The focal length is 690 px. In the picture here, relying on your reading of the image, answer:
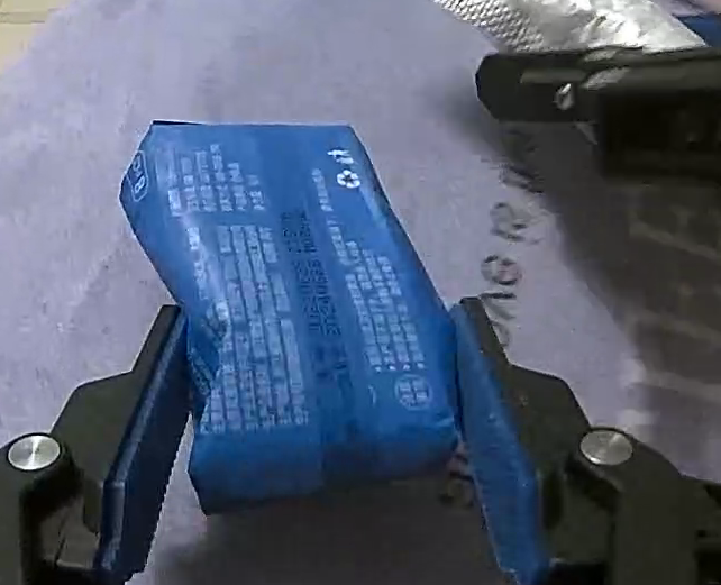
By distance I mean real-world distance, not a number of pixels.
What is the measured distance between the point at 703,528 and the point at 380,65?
0.16 m

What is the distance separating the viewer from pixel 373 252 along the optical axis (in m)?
0.13

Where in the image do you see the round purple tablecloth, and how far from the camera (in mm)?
[66,210], 149 mm

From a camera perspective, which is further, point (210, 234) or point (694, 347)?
point (694, 347)

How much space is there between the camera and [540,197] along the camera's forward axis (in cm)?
18.3

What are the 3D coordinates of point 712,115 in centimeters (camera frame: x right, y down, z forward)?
(5.4, -2.5, 9.4)

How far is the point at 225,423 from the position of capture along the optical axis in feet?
0.34

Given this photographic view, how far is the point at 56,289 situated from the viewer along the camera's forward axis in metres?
0.14

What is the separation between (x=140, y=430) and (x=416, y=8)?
0.591ft

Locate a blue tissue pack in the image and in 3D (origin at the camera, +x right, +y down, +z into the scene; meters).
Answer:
[293, 296], at (-0.011, 0.001, 0.117)

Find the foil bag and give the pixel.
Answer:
(540, 2)

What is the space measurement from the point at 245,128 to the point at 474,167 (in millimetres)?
72

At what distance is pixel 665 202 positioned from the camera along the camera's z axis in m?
0.19

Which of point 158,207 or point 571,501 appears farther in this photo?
point 158,207

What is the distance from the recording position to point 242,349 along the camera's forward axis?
11.0 centimetres

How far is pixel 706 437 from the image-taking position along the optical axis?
0.516 feet

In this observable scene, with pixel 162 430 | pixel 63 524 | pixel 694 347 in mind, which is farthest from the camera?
pixel 694 347

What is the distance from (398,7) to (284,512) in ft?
0.54

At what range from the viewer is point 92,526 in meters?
0.07

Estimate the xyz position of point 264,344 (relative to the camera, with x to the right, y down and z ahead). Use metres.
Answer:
(-0.015, 0.009, 0.111)
